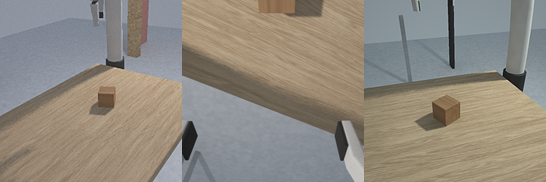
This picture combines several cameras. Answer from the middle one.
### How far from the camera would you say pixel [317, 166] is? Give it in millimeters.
2265

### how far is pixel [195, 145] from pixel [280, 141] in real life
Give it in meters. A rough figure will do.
0.84

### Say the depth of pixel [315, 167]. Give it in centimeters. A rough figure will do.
227

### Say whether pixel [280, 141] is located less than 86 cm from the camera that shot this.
No

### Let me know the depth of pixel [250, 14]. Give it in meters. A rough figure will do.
0.37

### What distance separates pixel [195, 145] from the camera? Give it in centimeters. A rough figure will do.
215

